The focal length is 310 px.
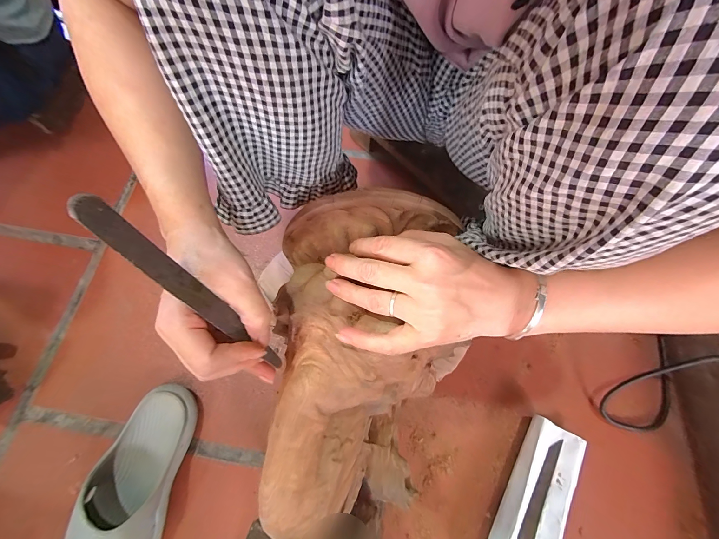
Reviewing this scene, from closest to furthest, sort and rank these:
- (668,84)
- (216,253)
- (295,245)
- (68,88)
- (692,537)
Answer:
(668,84) → (216,253) → (295,245) → (692,537) → (68,88)

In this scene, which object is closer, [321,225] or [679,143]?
[679,143]

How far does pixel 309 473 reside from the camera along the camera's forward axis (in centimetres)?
24.1

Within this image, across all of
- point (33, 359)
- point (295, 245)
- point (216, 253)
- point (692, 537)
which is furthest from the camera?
point (33, 359)

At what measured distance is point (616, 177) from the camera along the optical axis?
5.08 inches

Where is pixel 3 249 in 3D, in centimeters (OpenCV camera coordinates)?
(-58.9, -3.3, 51.6)

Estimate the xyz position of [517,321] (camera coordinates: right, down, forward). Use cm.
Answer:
(11.9, 3.9, 23.4)

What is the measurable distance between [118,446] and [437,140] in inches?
23.14

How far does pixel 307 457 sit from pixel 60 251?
55.3cm

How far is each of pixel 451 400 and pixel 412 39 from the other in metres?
0.433

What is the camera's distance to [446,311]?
21.8 centimetres

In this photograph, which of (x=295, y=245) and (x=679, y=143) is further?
(x=295, y=245)

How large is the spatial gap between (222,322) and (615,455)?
52.6cm

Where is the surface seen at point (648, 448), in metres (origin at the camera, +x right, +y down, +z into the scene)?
(0.387, 0.239, 0.418)

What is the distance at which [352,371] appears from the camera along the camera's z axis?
253 mm

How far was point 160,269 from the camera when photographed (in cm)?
20.4

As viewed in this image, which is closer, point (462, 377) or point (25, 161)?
point (462, 377)

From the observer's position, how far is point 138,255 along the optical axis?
19.4cm

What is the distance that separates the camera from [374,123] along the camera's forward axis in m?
0.363

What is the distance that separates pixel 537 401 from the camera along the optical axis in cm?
43.8

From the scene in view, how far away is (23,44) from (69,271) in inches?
14.07

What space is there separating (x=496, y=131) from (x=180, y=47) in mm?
205

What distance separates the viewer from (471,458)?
41.7 centimetres
